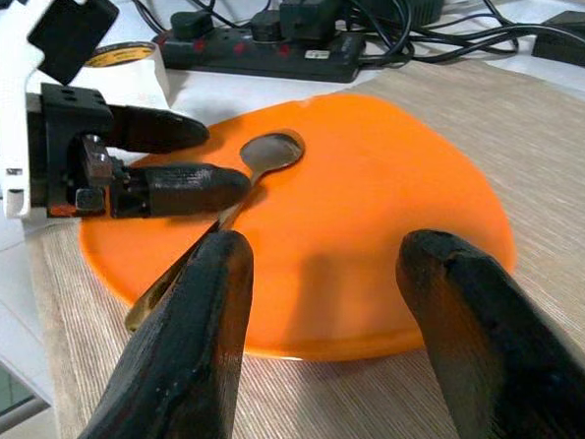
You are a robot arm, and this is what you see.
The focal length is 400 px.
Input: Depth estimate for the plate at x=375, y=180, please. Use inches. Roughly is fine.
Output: 10 in.
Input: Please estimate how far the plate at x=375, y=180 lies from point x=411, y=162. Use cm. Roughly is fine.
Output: 3 cm.
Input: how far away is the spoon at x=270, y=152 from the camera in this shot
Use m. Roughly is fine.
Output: 0.27 m.
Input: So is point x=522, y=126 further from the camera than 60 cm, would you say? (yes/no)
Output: No.
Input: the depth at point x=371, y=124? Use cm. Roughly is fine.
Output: 29 cm.
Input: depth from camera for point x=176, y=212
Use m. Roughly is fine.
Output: 0.21 m.
